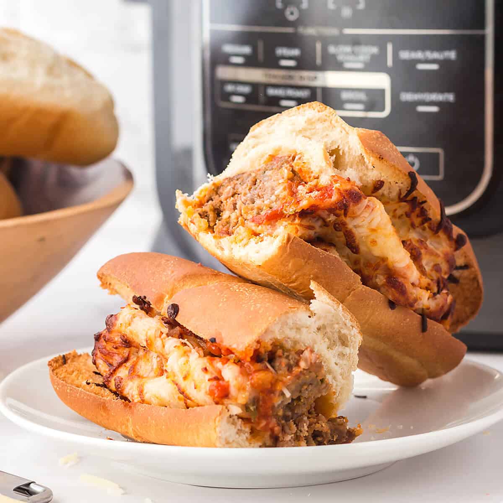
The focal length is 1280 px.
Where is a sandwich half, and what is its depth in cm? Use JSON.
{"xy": [212, 361], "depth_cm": 41.8}
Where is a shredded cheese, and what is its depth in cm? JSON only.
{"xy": [102, 483], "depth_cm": 42.6}
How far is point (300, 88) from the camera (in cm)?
58.4
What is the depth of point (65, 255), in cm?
57.6
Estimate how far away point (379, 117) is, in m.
0.573
